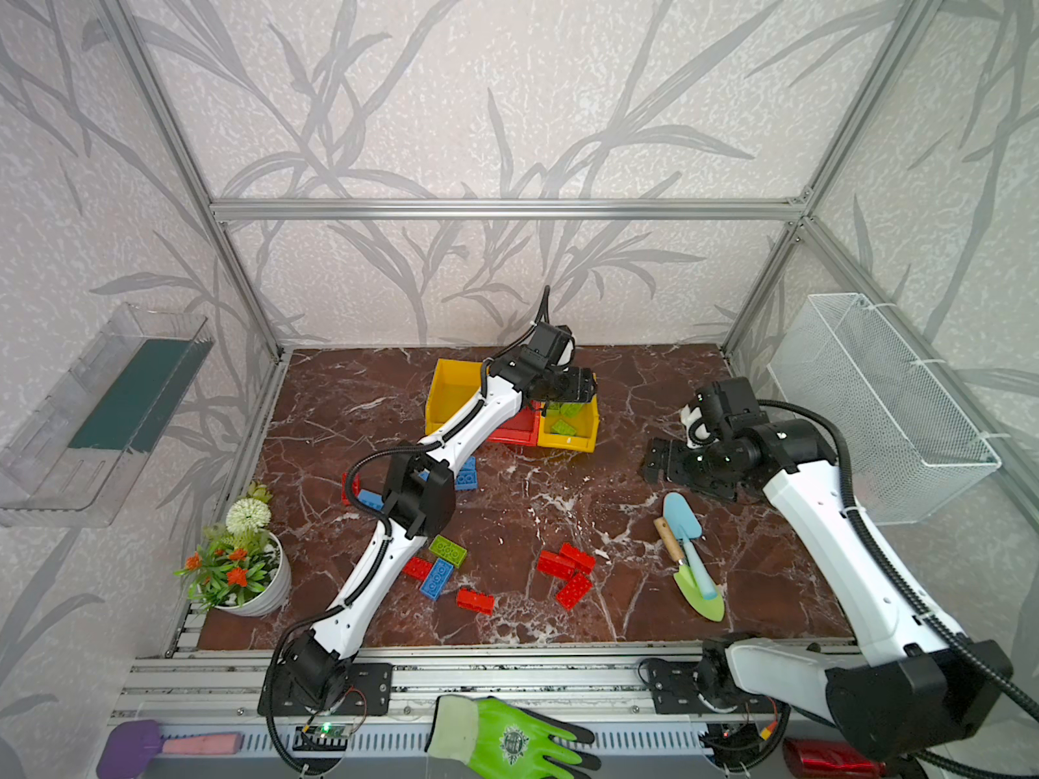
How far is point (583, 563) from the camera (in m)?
0.856
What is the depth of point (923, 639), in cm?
39.3
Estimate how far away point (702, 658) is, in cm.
67.8
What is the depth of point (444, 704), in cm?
72.1
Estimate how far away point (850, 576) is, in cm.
43.6
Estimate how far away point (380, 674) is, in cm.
76.4
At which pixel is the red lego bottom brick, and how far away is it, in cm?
(467, 598), 81.4 cm
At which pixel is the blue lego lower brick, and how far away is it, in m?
(436, 580), 0.845 m
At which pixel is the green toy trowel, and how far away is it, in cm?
(684, 576), 85.9 cm
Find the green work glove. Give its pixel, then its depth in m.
(495, 739), 0.700 m
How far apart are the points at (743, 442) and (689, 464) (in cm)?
15.0
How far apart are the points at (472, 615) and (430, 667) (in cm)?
10.2
